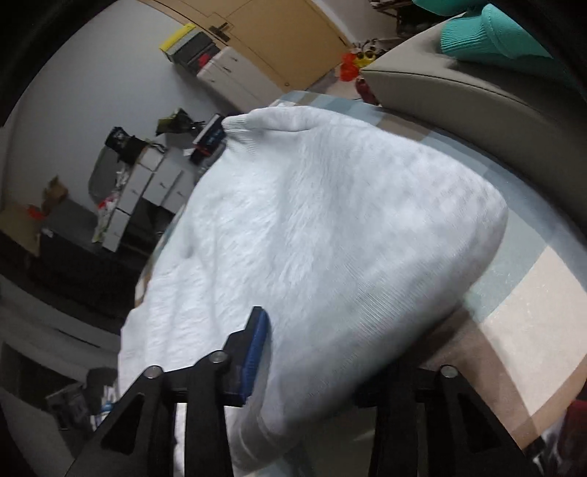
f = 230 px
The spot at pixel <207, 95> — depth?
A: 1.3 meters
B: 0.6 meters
A
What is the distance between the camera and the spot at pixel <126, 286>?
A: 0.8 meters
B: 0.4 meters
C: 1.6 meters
C
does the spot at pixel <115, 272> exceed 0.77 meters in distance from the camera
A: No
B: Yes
B
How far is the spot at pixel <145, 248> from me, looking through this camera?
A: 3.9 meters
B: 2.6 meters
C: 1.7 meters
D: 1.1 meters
C
